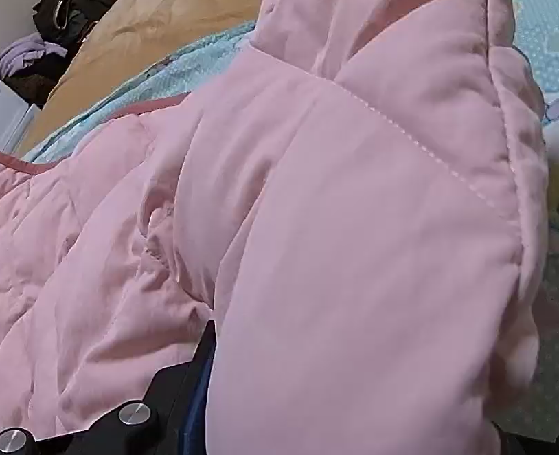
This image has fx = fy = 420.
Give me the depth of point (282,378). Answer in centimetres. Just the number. 7.2
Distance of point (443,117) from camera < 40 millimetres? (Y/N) N
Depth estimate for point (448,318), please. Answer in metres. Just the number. 0.061
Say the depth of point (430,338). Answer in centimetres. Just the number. 6.1
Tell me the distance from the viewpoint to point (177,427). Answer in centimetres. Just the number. 7.4
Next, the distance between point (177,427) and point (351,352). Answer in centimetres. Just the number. 3.7
